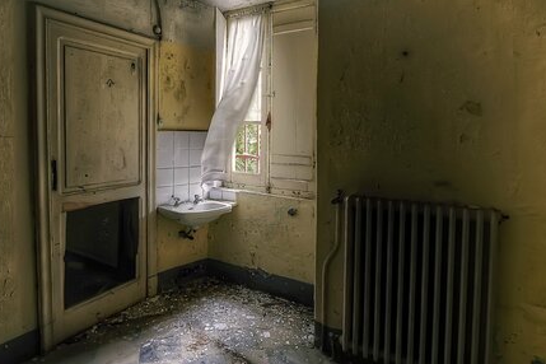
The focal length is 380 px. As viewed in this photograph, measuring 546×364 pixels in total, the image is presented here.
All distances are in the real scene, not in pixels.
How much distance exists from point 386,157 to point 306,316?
1357 millimetres

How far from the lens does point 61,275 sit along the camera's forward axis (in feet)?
7.33

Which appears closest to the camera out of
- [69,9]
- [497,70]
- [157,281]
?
[497,70]

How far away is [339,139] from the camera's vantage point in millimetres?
2199

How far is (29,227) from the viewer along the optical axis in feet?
6.74

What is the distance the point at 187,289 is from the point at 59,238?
1.26 meters

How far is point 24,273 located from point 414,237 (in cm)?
210

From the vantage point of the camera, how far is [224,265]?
3.39 m

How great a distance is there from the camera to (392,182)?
2.08m

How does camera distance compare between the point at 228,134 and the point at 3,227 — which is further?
the point at 228,134

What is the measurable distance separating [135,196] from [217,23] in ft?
5.43

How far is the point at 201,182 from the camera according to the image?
326 centimetres

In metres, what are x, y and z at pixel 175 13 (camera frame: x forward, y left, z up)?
(2.92, 0.78, 1.35)

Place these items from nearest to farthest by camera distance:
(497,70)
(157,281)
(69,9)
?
(497,70), (69,9), (157,281)

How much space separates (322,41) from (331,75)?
21 centimetres

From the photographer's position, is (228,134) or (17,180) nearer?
(17,180)

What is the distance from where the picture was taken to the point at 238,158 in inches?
131

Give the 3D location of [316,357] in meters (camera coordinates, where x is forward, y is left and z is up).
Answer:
(2.29, -0.25, -1.03)

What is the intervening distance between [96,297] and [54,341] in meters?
0.37

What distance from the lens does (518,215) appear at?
1.82m

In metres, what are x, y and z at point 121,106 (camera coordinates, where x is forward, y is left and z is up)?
(2.54, 1.06, 0.53)

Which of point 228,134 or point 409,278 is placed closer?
point 409,278

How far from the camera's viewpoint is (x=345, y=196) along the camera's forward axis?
2.20 meters
